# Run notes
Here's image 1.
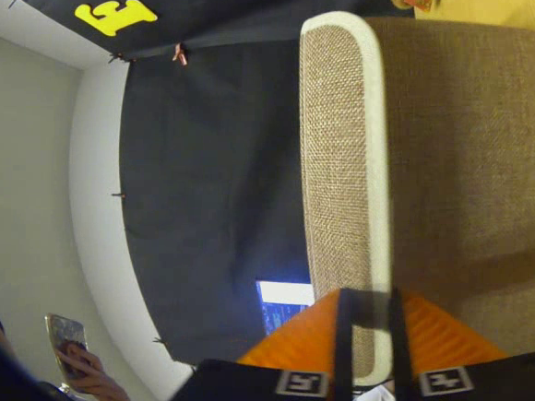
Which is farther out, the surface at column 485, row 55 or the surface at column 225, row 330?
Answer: the surface at column 225, row 330
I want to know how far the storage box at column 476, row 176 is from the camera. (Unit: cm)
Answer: approximately 11.9 cm
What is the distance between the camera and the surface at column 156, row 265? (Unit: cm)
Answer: approximately 152.9 cm
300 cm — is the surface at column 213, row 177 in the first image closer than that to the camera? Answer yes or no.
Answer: yes
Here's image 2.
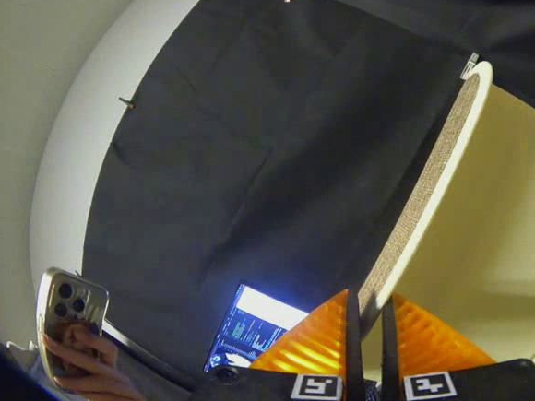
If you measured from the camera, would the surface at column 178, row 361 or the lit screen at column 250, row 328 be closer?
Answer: the lit screen at column 250, row 328
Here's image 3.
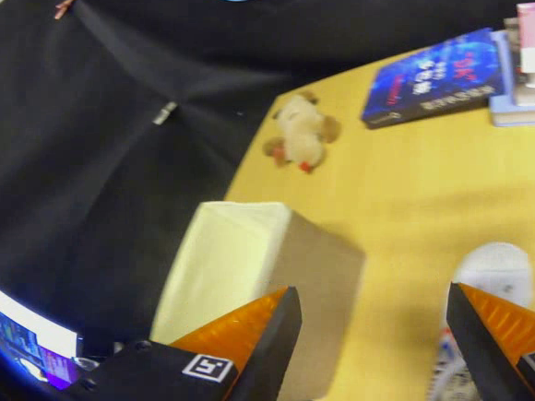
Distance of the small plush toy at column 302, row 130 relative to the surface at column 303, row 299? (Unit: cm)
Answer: approximately 39.5 cm
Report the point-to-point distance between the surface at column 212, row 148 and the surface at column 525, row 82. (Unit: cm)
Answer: approximately 103.7 cm
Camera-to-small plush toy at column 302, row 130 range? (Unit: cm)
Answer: approximately 58.7 cm
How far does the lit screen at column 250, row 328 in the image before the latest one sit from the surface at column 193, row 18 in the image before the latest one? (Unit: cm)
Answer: approximately 140.1 cm
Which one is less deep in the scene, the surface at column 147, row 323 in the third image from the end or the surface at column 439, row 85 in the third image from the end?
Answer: the surface at column 439, row 85 in the third image from the end
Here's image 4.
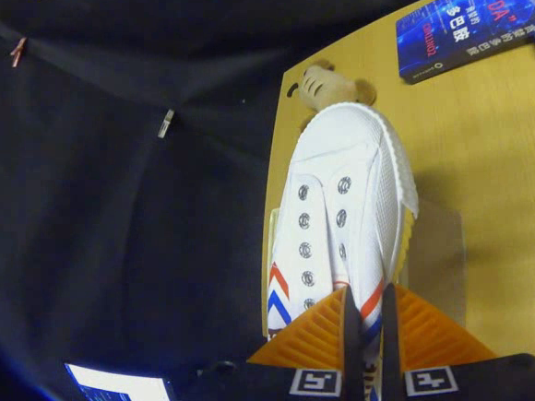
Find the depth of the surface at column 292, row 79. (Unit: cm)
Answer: approximately 80.3 cm
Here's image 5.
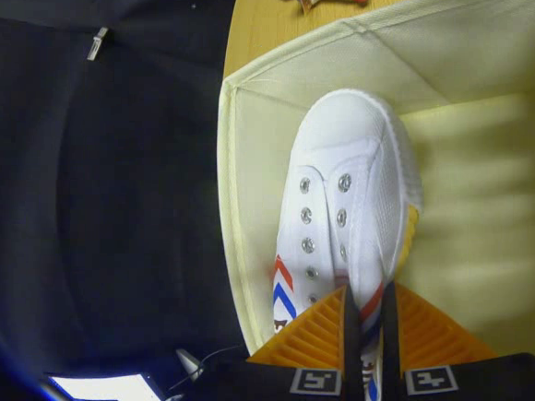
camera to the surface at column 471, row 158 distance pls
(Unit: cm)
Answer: approximately 20.4 cm
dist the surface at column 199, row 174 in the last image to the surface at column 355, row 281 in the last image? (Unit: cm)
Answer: approximately 74.5 cm
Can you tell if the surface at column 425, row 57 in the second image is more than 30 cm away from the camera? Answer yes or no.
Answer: yes
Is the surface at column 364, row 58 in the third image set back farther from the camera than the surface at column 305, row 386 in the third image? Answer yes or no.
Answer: yes
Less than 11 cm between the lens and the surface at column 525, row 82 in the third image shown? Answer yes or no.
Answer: no
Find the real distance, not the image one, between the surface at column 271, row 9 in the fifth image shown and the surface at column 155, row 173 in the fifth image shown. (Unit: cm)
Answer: approximately 55.2 cm
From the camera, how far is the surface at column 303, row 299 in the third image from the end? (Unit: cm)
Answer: approximately 31.2 cm
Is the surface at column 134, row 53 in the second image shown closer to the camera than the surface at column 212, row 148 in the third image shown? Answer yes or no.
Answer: no
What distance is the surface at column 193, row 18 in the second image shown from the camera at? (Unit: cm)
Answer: approximately 113.9 cm
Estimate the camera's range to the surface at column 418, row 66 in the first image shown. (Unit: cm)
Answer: approximately 11.2 cm
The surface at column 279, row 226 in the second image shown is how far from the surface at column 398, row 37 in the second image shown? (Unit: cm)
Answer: approximately 79.8 cm
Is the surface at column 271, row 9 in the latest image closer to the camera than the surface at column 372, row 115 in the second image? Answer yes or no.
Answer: yes
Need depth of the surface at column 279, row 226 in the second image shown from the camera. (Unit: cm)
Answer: approximately 97.2 cm
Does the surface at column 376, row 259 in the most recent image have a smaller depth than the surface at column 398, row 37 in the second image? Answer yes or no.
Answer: yes
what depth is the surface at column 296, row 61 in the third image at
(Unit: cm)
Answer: approximately 82.8 cm
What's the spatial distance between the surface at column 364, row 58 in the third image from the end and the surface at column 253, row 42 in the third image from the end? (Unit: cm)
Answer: approximately 34.8 cm
